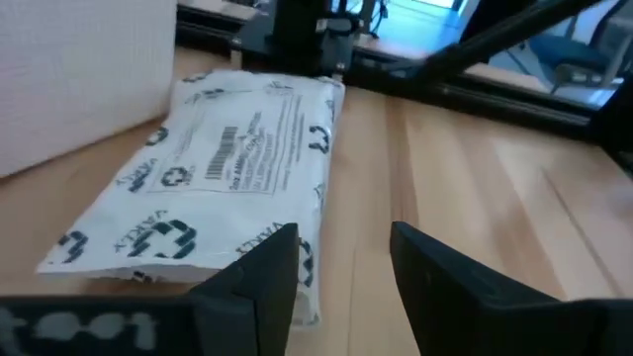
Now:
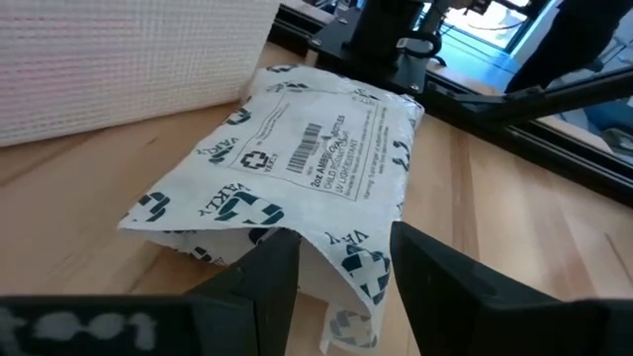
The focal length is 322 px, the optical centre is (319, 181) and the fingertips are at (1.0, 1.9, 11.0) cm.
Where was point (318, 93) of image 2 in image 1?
[234, 94]
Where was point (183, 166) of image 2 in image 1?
[101, 201]
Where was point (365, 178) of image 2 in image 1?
[281, 169]
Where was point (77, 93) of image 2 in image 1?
out of view
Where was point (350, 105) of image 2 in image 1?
[265, 100]
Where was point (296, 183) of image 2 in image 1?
[215, 190]
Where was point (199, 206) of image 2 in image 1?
[115, 240]
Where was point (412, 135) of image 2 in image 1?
[331, 116]
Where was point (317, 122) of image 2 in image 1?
[233, 124]
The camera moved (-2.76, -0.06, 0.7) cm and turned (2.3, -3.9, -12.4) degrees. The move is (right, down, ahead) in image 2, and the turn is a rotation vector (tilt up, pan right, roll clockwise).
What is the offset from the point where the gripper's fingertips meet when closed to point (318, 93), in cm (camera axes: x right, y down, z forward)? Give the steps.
In image 1: (234, 94)
Lens distortion: small
Corrected for the turn = (234, 94) rotated by (-2.3, 3.9, 12.4) degrees = (276, 95)
Disparity in x = 276 - 318 = -42 px
Pixels from centre = 276 - 319 = -43 px
Depth = (focal length × move right - pixels from centre × move ahead) / disparity = (322 × (-2.76) - (-43) × 0.7) / (-42) = (-888.72 - (-30.1)) / (-42) = -858.62 / (-42) = 20.4 cm
Right of the camera = (x - centre x) × depth / focal length = (318 - 319) × 20.4 / 322 = -0.1 cm
Down from the camera = (y - centre y) × depth / focal length = (93 - 181) × 20.4 / 322 = -5.6 cm
From the fingertips = (right, down, depth) - fingertips = (-0.1, -5.6, 20.4) - (1.0, 1.9, 11.0) = (-1.1, -7.5, 9.4) cm
Between the fingers? no
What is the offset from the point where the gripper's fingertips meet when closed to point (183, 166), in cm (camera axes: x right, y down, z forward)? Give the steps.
In image 1: (101, 201)
Lens distortion: small
Corrected for the turn = (101, 201) rotated by (-2.3, 3.9, 12.4) degrees = (131, 170)
Disparity in x = 131 - 183 = -52 px
Pixels from centre = 131 - 319 = -188 px
Depth = (focal length × move right - pixels from centre × move ahead) / disparity = (322 × (-2.76) - (-188) × 0.7) / (-52) = (-888.72 - (-131.6)) / (-52) = -757.12 / (-52) = 14.6 cm
Right of the camera = (x - centre x) × depth / focal length = (183 - 319) × 14.6 / 322 = -6.2 cm
Down from the camera = (y - centre y) × depth / focal length = (166 - 181) × 14.6 / 322 = -0.7 cm
From the fingertips = (right, down, depth) - fingertips = (-6.2, -0.7, 14.6) - (1.0, 1.9, 11.0) = (-7.2, -2.6, 3.6) cm
Between the fingers? no
